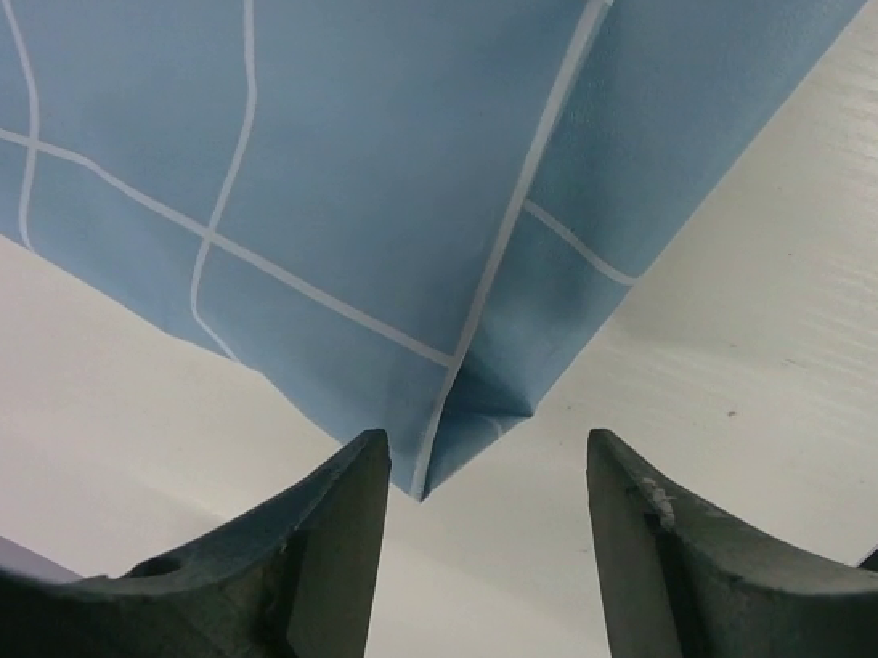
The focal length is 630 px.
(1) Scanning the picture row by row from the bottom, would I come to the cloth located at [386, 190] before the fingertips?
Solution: No
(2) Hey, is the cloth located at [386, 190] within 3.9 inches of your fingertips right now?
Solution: Yes
